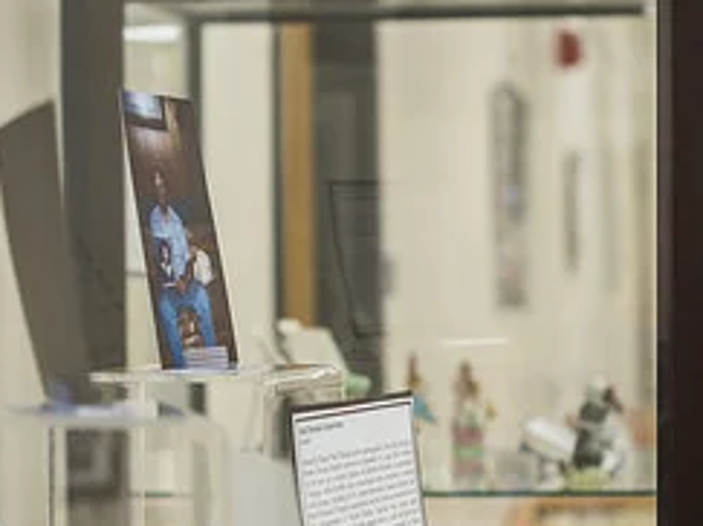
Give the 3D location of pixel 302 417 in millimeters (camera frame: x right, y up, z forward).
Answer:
(-35, -110, 1443)

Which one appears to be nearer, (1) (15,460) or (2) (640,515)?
(2) (640,515)

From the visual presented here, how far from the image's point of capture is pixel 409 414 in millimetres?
1613

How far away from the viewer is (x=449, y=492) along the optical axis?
5.68 feet

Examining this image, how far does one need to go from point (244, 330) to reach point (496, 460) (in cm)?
30

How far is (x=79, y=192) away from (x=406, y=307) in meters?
0.42

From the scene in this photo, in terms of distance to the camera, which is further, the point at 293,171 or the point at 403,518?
the point at 293,171

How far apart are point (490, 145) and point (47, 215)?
853 millimetres

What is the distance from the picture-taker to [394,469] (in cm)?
154

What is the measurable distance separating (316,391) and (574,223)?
5.62ft

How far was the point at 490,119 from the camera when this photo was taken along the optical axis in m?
2.57

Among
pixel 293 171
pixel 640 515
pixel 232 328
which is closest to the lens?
pixel 640 515

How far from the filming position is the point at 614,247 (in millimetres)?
2128

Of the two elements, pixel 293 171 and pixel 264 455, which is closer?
pixel 264 455

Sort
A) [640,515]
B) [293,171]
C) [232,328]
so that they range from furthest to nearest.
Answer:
[293,171]
[232,328]
[640,515]

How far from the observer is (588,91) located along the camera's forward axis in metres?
2.29

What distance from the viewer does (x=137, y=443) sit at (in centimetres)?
171

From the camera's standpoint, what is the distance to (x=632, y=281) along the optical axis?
77.5 inches

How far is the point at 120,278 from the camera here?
1.82 metres

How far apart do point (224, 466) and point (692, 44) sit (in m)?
0.60

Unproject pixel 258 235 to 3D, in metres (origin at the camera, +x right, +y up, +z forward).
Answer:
(-0.09, 0.03, 1.94)

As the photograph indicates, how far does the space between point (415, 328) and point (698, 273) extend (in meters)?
1.04

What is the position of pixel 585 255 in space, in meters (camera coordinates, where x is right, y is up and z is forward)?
(0.35, 0.01, 2.97)
